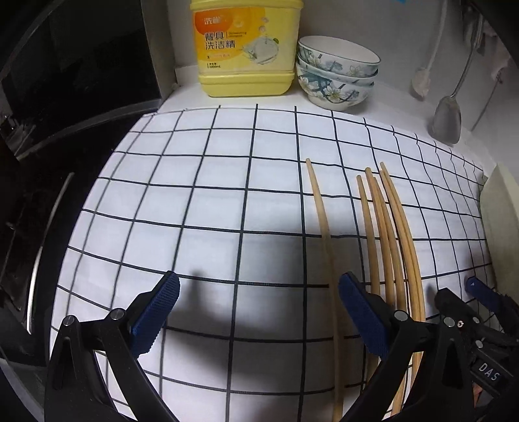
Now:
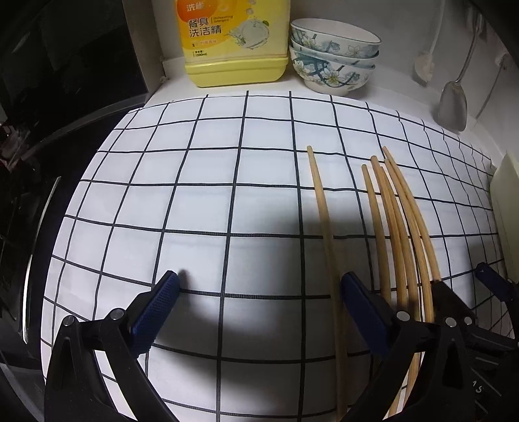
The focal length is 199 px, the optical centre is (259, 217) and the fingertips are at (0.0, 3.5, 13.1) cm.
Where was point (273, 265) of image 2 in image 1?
[279, 258]
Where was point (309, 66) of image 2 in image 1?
[314, 83]
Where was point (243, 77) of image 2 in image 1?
[252, 89]
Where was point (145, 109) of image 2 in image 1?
[160, 115]
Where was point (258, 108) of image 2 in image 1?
[266, 121]
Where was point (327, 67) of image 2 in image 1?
[330, 85]
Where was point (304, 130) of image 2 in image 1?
[307, 143]
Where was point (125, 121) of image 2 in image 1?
[141, 125]
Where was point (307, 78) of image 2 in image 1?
[311, 94]
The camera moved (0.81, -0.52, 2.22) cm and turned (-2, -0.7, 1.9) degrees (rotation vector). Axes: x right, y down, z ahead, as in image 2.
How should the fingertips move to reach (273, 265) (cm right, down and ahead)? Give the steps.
In image 1: (279, 258)
Lens distortion: small
Corrected for the turn = (279, 258) rotated by (2, 0.7, -1.9) degrees = (283, 250)
Parallax in y = 250 − 265 = -15 px
Pixels from centre = 250 − 217 = 33 px
Depth = (focal length × move down − pixels from centre × move ahead) / parallax = (199 × (-0.52) − 33 × 2.22) / (-15) = (-103.48 − 73.26) / (-15) = -176.74 / (-15) = 11.8 cm
Right of the camera = (x − centre x) × depth / focal length = (273 − 259) × 11.8 / 199 = 0.8 cm
Down from the camera = (y − centre y) × depth / focal length = (265 − 217) × 11.8 / 199 = 2.8 cm
Offset = (right, down, depth) − fingertips = (0.8, 2.8, 11.8) − (0.0, 3.5, 13.1) = (0.8, -0.7, -1.3) cm
Between the fingers? yes
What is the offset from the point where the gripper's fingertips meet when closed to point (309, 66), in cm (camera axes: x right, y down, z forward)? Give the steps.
In image 1: (314, 83)
Lens distortion: too large to triangulate
Depth ≈ 18.0 cm
Right of the camera ≈ 5.9 cm
Down from the camera ≈ -17.8 cm
Offset = (right, down, depth) − fingertips = (5.9, -17.8, 18.0) − (0.0, 3.5, 13.1) = (5.9, -21.3, 4.9) cm
Between the fingers? no
